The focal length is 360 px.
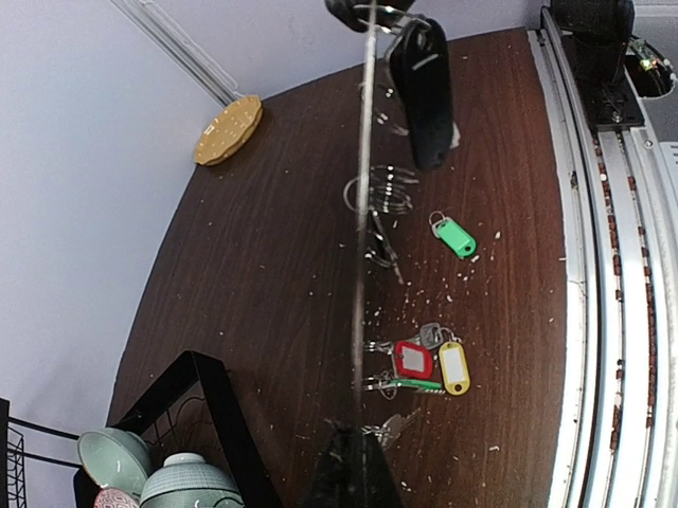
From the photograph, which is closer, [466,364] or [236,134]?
[466,364]

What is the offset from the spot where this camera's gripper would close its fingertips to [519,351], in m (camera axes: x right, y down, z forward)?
(0.143, 0.022, 0.179)

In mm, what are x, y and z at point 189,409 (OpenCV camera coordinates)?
(-211, 191, 413)

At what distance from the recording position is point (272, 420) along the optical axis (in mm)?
361

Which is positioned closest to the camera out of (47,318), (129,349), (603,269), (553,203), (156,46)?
(603,269)

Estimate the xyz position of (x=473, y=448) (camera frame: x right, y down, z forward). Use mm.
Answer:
(102, 152, 256)

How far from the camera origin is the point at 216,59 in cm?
70.0

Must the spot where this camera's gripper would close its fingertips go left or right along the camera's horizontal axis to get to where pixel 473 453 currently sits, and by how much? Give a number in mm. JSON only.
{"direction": "right", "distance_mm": 101}

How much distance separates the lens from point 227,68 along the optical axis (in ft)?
2.372

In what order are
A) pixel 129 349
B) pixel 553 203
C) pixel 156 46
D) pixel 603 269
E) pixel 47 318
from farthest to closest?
pixel 156 46
pixel 129 349
pixel 47 318
pixel 553 203
pixel 603 269

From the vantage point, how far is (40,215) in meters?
0.457

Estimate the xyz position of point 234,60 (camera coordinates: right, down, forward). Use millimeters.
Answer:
(-262, -466, 697)

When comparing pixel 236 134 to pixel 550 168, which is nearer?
pixel 550 168

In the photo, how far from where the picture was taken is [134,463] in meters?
0.338

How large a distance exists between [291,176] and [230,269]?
0.169 meters

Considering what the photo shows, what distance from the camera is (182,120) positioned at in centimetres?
71.2

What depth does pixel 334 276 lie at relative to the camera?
15.93 inches

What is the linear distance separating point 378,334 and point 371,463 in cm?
27.6

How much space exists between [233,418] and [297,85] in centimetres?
69.9

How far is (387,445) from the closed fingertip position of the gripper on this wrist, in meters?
0.228

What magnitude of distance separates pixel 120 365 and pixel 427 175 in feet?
2.078

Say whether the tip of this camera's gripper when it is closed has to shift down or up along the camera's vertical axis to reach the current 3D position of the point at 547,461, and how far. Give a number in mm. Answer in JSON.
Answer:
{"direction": "down", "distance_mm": 103}

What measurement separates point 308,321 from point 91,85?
2.089ft

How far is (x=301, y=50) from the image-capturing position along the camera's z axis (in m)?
0.647

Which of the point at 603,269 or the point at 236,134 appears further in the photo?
the point at 236,134

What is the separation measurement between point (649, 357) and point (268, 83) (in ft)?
2.799

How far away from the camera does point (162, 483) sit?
25.8cm
